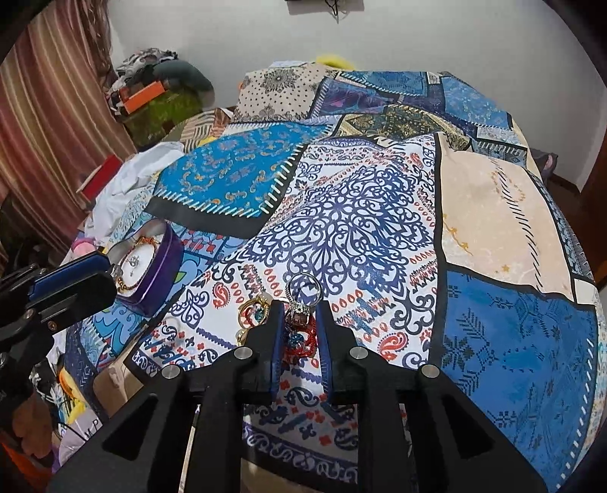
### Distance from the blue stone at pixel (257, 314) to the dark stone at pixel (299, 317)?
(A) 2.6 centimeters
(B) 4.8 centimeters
A

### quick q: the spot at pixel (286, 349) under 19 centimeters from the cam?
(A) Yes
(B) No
A

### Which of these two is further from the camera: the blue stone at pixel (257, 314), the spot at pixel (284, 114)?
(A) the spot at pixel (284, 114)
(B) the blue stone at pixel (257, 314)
A

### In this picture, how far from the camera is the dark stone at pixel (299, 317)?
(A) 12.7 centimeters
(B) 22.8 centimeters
A

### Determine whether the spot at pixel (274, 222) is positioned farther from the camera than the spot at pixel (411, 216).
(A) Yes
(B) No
A

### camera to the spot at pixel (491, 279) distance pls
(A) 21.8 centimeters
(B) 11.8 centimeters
B

